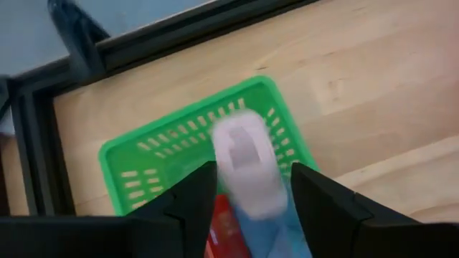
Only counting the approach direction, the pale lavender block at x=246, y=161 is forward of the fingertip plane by 0.03 meters.
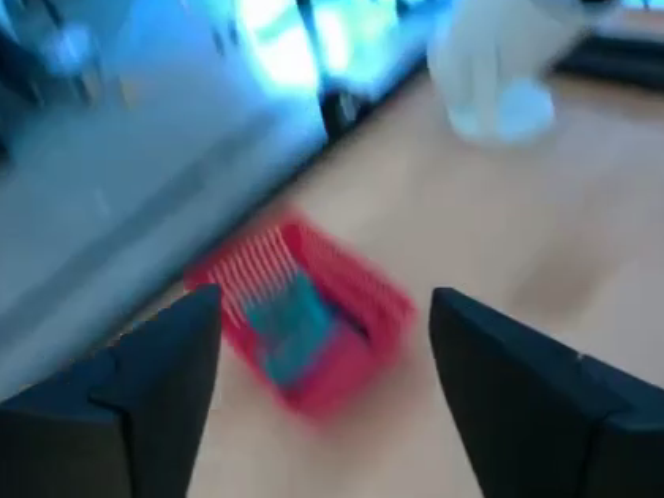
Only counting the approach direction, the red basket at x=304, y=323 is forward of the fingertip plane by 0.24 meters.
